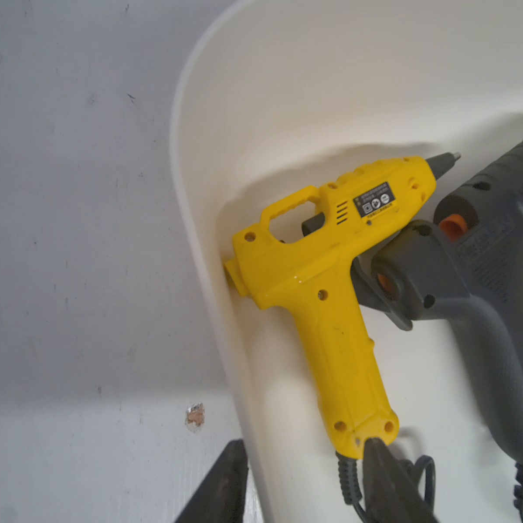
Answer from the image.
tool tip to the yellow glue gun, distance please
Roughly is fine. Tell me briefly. Roughly 6cm.
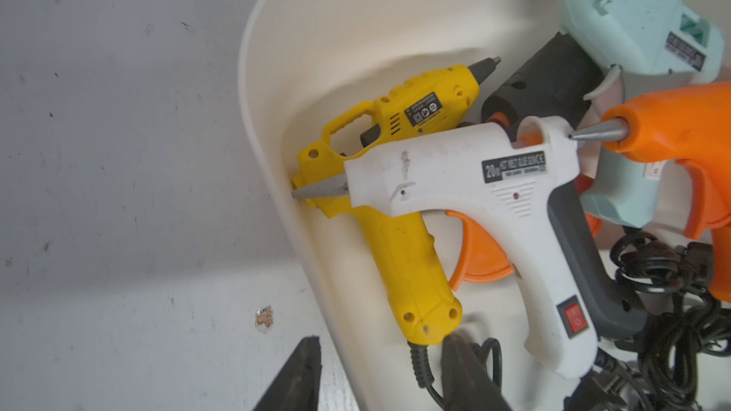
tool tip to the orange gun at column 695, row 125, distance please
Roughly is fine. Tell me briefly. Roughly 16cm.
